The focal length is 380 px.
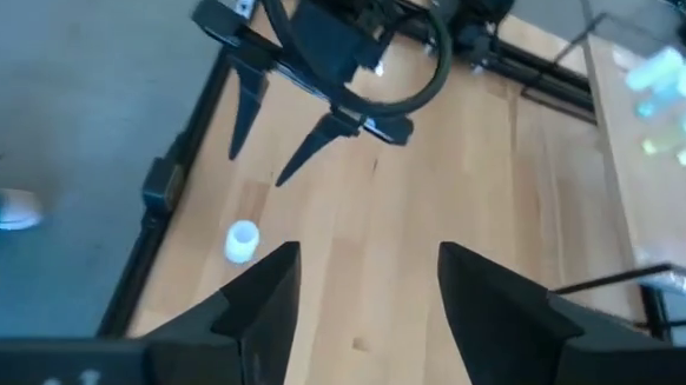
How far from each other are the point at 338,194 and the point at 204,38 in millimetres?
1340

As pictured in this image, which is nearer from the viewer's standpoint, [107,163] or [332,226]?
[332,226]

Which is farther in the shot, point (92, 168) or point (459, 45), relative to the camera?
point (92, 168)

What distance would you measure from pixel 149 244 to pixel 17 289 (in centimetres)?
94.1

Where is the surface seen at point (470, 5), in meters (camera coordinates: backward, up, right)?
(-0.646, 0.320, 0.218)

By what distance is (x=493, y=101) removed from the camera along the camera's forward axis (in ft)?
2.294

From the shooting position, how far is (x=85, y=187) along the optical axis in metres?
1.167

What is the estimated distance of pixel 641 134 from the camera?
0.546 meters

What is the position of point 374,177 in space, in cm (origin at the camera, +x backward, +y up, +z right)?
(-54.6, 2.2, 4.4)

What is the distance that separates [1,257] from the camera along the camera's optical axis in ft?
3.356

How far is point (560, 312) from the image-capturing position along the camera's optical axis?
6.5 centimetres

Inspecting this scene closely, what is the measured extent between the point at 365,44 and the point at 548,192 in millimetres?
551

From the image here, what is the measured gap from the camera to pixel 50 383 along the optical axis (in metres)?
0.033

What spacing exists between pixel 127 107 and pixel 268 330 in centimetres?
150.3

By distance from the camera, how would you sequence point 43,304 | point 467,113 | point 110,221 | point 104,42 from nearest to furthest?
1. point 467,113
2. point 43,304
3. point 110,221
4. point 104,42

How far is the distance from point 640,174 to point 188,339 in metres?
0.617

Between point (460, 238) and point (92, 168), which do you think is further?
point (92, 168)

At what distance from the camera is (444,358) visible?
0.472 meters

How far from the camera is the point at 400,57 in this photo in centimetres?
66.5

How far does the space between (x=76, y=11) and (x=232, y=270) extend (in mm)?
1552

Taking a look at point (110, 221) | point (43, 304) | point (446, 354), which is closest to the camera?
point (446, 354)

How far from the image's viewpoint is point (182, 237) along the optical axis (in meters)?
0.427

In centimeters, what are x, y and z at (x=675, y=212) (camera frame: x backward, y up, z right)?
(-49.9, -2.6, 43.1)
